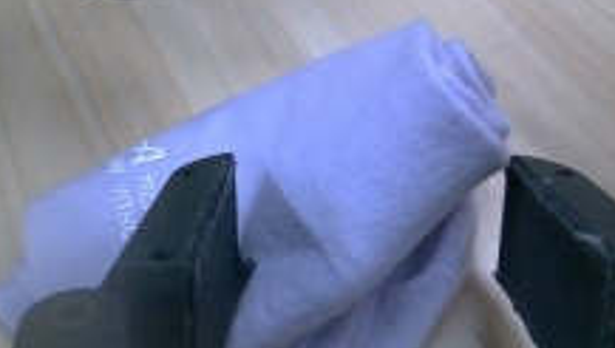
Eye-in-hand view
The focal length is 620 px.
Query: Give the depth of the cloth located at (143, 179) relative to the camera.
Result: The camera is 0.099 meters from the cloth located at (143, 179).
Query: Tell me which of the spot at (599, 174) and the spot at (236, 29) is more distant from the lens.
Result: The spot at (236, 29) is more distant.
Query: If I'm looking through this camera, how far away is the spot at (123, 137)?
Result: That's 0.155 meters.
Query: Next: the spot at (284, 18) or the spot at (573, 298), which is closer to the camera?
Result: That's the spot at (573, 298).
Query: Q: distance between the spot at (236, 29) and the cloth located at (143, 179)?
Result: Looks like 0.081 meters.
Query: How far from the camera would you say the spot at (160, 103) is?
Result: Close to 0.159 meters.
Query: Give me the direct distance from the spot at (160, 103) to the spot at (100, 131).
Result: The distance is about 0.017 meters.
Query: Say how far the spot at (284, 18) is from the spot at (573, 298).
Result: Best guess: 0.116 meters.
